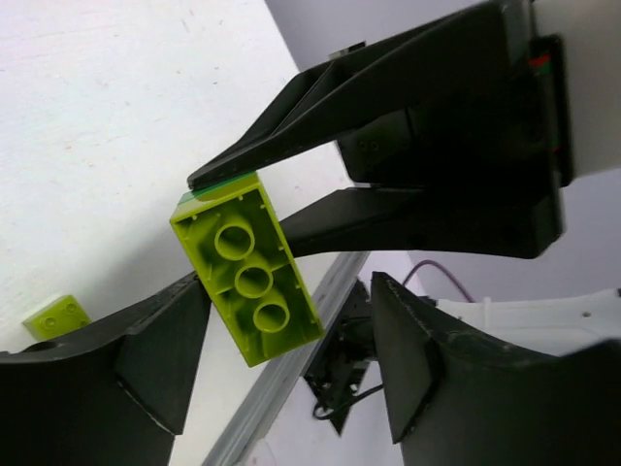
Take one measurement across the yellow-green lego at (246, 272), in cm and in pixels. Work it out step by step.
Actual size ≈ 6.8 cm
Edge pixels: (209, 188), (282, 352)
Size in pixels = √((282 - 209)² + (352 - 188)²) = 180 px
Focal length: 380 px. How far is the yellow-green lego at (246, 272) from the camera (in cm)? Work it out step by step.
Depth = focal length × actual size / size in pixels = 380 × 6.8 / 180 = 14.4 cm
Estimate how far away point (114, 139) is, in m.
0.347
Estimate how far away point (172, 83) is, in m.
0.408
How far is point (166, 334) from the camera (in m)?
0.103
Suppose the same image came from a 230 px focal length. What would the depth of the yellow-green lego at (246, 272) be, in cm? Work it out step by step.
Depth = focal length × actual size / size in pixels = 230 × 6.8 / 180 = 8.7 cm
